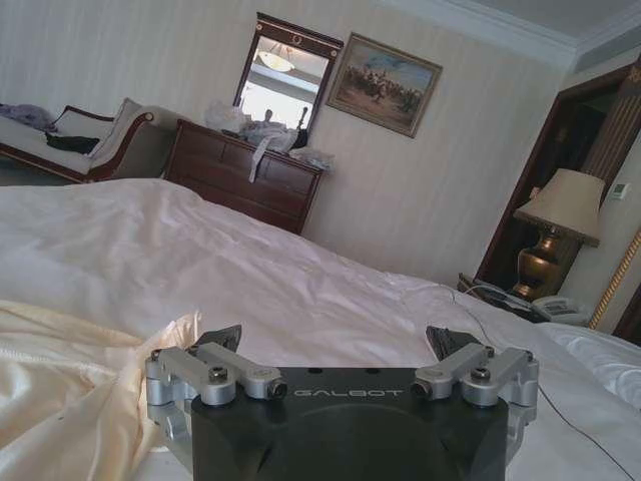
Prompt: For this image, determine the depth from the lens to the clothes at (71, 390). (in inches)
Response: 15.2

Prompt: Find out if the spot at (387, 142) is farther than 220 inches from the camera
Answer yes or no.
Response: no

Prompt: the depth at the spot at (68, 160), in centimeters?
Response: 282.4

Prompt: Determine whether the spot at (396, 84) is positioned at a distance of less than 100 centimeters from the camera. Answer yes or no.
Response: no

